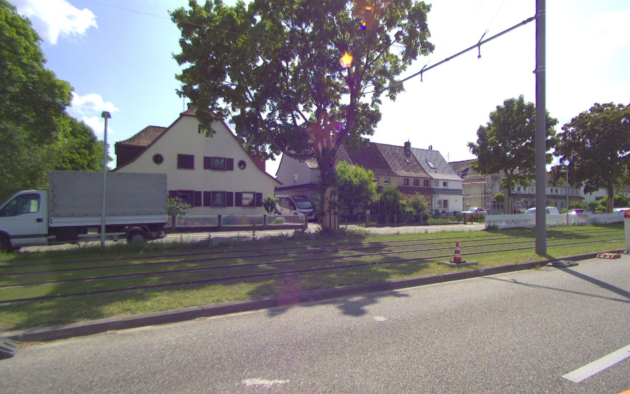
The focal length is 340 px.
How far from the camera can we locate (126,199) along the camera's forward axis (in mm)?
13004

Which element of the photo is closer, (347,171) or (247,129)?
(247,129)

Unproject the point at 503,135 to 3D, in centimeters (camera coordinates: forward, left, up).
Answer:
(2531, -1415, 440)

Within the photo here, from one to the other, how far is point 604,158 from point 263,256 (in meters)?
39.4

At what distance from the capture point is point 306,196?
37422 millimetres

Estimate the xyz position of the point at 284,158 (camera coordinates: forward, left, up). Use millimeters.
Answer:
(43144, 3815, 4713)

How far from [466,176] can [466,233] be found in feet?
133

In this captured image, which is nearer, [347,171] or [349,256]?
[349,256]

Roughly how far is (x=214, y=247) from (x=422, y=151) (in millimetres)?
45442

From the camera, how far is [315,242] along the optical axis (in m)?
14.1

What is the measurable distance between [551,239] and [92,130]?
45.1 m

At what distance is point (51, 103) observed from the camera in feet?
39.5

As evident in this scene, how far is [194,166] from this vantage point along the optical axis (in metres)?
27.6

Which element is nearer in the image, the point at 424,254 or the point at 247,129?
the point at 424,254

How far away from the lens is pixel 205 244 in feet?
41.5

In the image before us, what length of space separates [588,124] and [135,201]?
130 ft

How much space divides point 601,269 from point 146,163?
2683cm

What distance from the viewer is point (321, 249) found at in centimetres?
1204

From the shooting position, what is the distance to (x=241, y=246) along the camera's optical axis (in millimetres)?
12709

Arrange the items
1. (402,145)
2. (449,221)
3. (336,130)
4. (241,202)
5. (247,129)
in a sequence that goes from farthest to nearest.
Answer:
(402,145)
(449,221)
(241,202)
(336,130)
(247,129)

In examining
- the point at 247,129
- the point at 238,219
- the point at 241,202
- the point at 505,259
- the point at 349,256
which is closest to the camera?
the point at 505,259

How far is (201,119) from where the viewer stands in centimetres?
1688

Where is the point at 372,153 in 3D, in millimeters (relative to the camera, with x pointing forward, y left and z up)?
(45504, -7701, 5570)
